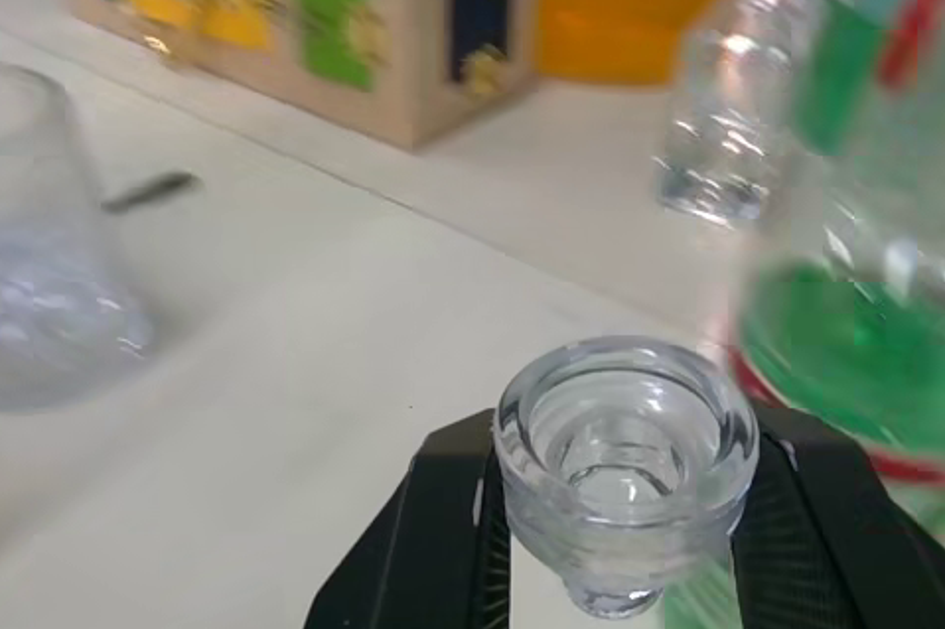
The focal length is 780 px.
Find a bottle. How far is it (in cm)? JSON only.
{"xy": [721, 150], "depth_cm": 35.6}
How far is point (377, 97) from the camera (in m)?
0.399
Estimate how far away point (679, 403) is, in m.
0.093
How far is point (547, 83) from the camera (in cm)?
48.3
